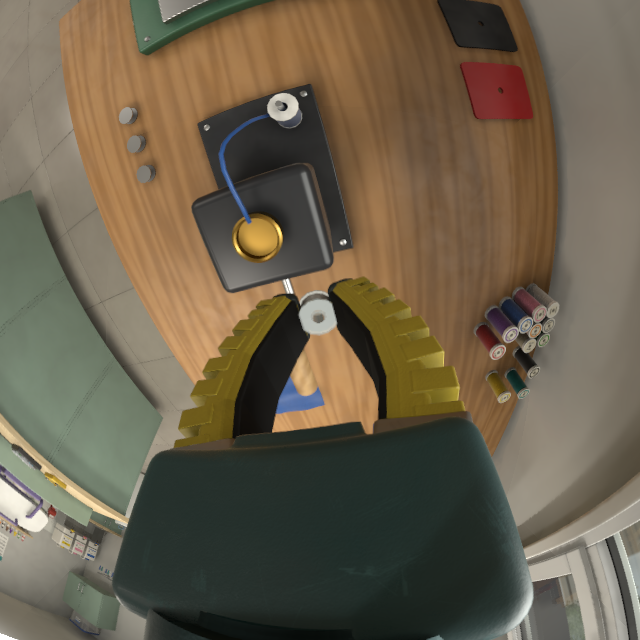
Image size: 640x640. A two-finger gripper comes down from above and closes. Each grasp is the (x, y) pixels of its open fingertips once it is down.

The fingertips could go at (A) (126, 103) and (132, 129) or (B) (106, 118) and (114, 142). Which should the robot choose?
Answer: A

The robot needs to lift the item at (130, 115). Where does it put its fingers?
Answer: [[126, 132], [135, 99]]

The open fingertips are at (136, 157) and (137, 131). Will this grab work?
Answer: Yes

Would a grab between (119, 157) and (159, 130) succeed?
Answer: Yes

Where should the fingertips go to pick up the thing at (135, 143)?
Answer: [[136, 161], [140, 127]]

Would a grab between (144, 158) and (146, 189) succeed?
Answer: Yes

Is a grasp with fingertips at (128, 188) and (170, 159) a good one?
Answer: Yes

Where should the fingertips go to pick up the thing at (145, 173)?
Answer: [[146, 157], [149, 190]]

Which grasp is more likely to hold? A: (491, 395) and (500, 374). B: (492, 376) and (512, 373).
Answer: A

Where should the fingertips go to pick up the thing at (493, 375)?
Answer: [[486, 392], [507, 377]]

